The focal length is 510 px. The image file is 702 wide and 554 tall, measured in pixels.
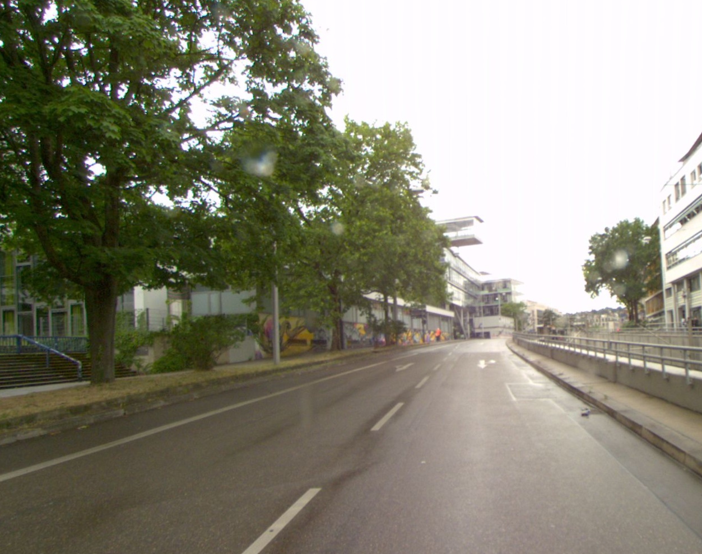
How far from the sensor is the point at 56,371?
26629mm

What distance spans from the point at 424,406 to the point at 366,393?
11.4ft

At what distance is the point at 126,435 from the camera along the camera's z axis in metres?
10.3

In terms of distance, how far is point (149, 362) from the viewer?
1129 inches

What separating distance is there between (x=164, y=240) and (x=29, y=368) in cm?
1195

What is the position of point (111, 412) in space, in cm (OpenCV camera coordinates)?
(-496, 303, 1238)

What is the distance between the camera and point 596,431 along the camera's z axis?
708 centimetres

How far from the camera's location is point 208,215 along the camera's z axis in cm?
2333

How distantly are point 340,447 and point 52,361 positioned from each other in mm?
24138

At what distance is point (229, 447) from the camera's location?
27.6 feet

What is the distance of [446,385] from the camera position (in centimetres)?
1455

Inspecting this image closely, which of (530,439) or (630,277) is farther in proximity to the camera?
(630,277)

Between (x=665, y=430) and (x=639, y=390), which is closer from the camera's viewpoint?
(x=665, y=430)

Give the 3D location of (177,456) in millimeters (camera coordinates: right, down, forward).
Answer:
(-2443, 2698, 8129)

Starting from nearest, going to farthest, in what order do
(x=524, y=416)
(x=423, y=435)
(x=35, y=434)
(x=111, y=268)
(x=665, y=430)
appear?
(x=665, y=430) → (x=423, y=435) → (x=524, y=416) → (x=35, y=434) → (x=111, y=268)

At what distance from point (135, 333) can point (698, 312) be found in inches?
2205

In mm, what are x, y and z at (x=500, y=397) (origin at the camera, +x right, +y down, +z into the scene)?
(3618, 2877, 11588)

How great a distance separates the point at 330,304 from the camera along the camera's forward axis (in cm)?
2759

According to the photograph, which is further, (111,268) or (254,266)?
(254,266)

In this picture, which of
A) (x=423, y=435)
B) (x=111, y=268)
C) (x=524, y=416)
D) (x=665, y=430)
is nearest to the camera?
(x=665, y=430)

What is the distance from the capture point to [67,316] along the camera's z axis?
38.7 metres

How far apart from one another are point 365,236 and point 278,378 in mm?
9572

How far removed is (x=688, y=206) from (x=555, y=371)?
43217 millimetres
